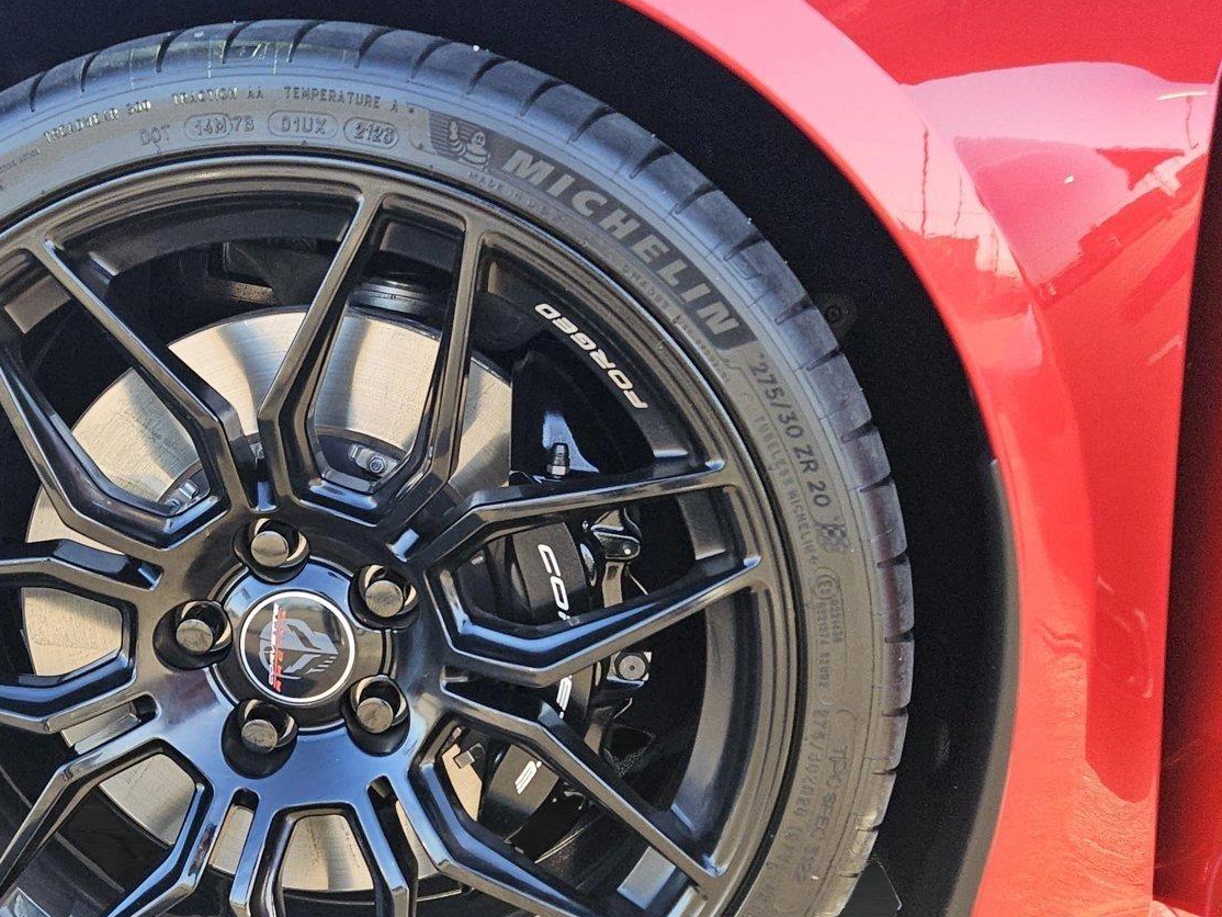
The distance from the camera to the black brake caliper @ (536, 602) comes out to 1.39 metres.
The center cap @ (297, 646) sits 1.34 metres from the camera.
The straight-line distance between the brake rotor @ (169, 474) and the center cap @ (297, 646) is 0.15 metres.
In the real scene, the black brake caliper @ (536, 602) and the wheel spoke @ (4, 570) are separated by 0.32 metres, point to point.
